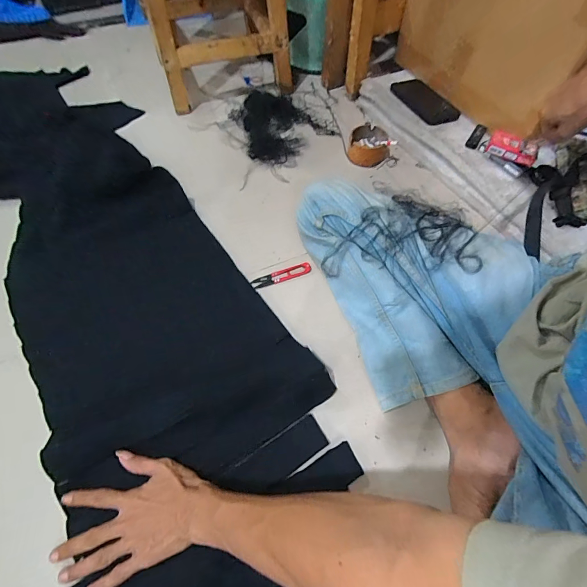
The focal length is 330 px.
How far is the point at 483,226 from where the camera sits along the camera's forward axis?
638mm

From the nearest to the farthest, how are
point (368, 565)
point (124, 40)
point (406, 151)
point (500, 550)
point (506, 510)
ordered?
1. point (500, 550)
2. point (368, 565)
3. point (506, 510)
4. point (406, 151)
5. point (124, 40)

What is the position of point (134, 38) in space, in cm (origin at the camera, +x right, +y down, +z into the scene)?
(-53.8, -86.1, 110.0)

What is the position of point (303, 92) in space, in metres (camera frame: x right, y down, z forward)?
(0.027, -0.536, 0.867)

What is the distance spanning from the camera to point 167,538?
1.165ft

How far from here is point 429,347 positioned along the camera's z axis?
17.52 inches

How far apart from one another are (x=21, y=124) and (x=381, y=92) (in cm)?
84.0

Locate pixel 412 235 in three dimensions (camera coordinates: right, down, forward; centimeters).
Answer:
(16.7, -8.1, 45.7)

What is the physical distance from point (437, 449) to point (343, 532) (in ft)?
0.893

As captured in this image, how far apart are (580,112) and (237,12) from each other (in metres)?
1.085

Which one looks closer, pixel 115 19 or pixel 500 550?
pixel 500 550

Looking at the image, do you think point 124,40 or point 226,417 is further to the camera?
point 124,40

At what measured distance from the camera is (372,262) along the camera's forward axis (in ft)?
1.573

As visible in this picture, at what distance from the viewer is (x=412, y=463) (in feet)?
1.377

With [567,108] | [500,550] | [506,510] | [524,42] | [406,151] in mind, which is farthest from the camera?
[406,151]

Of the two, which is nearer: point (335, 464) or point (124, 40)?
point (335, 464)

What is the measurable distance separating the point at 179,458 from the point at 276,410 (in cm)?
13.7

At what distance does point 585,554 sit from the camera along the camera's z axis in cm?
13.2

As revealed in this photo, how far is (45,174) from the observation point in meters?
0.688

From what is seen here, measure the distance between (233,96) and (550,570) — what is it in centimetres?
99.9

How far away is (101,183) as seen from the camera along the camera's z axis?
26.27 inches

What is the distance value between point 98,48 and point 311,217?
109.5 cm

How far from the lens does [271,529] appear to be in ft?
0.817
